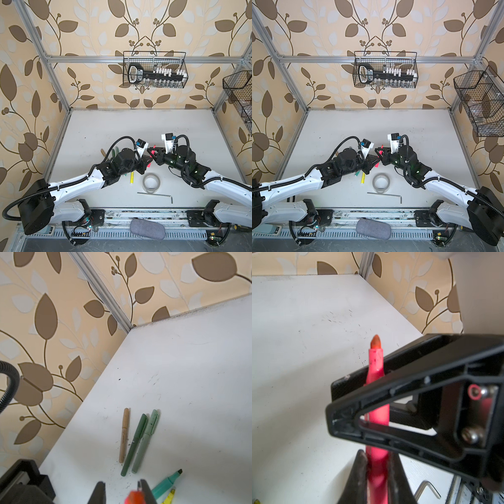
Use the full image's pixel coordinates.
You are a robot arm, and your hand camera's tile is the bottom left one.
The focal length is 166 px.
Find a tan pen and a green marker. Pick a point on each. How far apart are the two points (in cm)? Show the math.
Tan pen: at (124, 435), depth ≈ 40.6 cm
Green marker: at (164, 483), depth ≈ 27.6 cm
Offset across the image ≈ 7.9 cm
Depth offset = 40.6 - 27.6 = 13.0 cm
Distance = √(offset across the image² + depth offset²) = √(7.9² + 13.0²) = 15.2 cm
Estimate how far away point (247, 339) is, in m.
0.345
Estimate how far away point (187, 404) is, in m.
0.348
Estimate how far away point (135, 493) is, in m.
0.070
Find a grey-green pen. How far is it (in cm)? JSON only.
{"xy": [145, 441], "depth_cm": 35.6}
